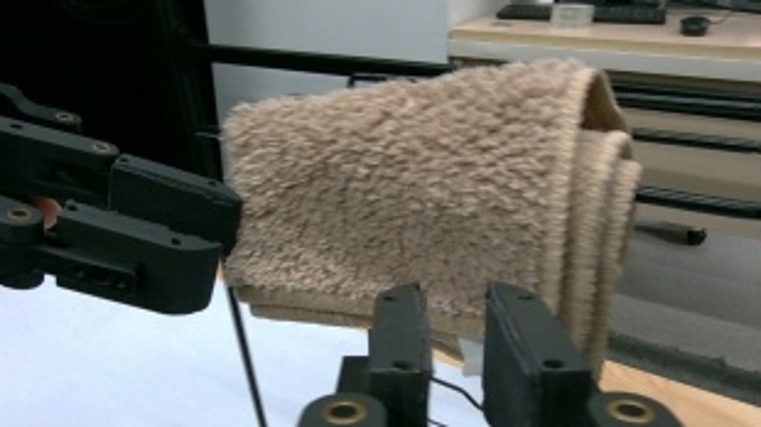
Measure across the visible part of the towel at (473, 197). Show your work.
Actual span ≈ 12.6 cm
Edge pixels: (226, 159), (629, 222)
Span in pixels = √((629 − 226)² + (222 − 159)²) = 408 px
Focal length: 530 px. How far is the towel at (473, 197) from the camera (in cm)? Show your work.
Depth = focal length × actual span / span in pixels = 530 × 12.6 / 408 = 16.4 cm
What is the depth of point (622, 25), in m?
1.30
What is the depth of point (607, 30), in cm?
125.0
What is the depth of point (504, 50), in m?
1.26
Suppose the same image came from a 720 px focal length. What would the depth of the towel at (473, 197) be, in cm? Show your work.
Depth = focal length × actual span / span in pixels = 720 × 12.6 / 408 = 22.2 cm
